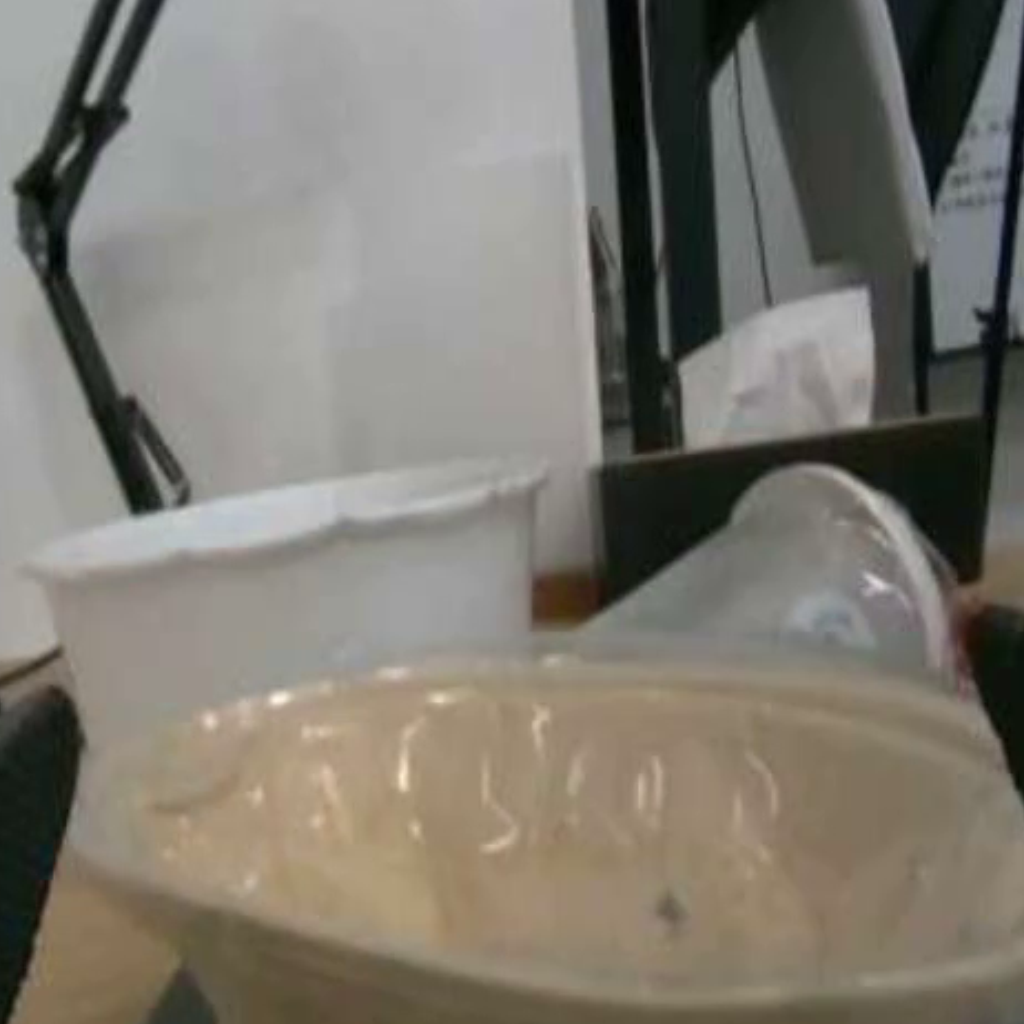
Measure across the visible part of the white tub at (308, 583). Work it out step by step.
Real size ≈ 18.4 cm
Edges: (62, 646), (535, 526)
Size in the image = √((535 - 62)² + (646 - 526)²) = 488 px
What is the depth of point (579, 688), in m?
0.274
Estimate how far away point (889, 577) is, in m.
0.328
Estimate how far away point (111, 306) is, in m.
0.778
